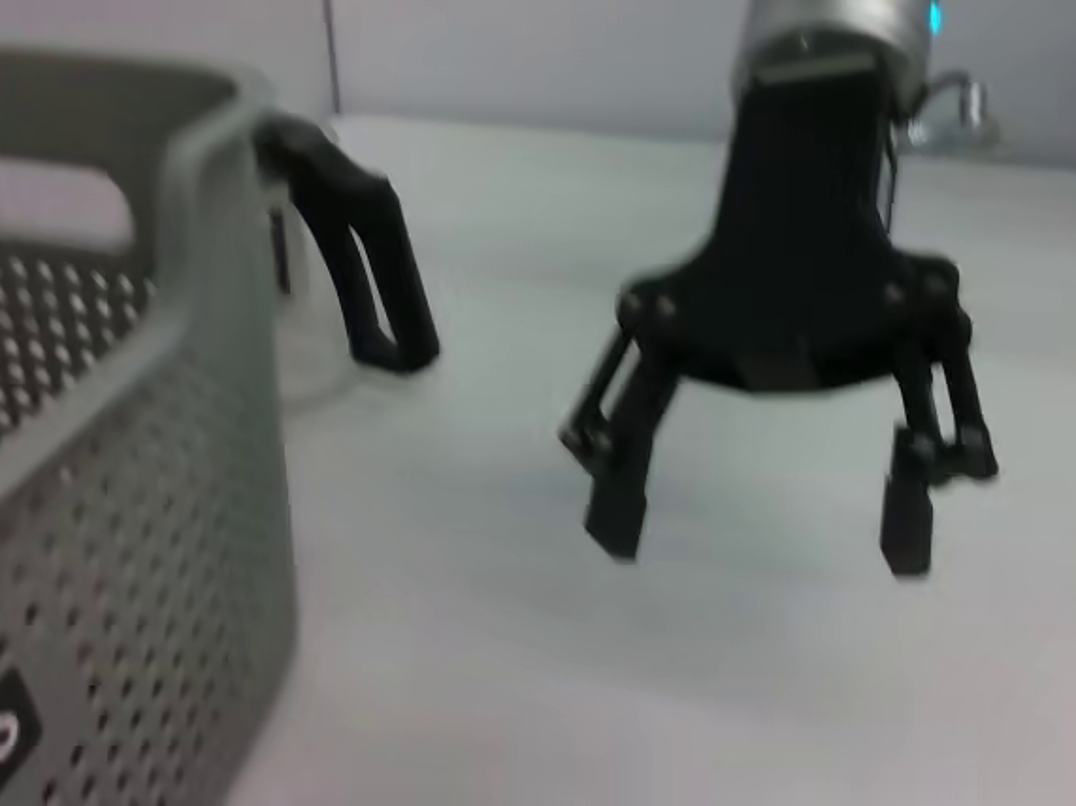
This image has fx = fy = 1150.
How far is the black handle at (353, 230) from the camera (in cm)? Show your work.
True size ≈ 12.0 cm
Edge pixels: (300, 118), (419, 370)
Size in the image = √((419 − 300)² + (370 − 118)²) = 279 px
Distance from the camera = focal length × true size / size in the image = 1150 × 12.0 / 279 = 49.5 cm
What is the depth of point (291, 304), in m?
0.563
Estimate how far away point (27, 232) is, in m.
0.370
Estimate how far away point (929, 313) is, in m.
0.292
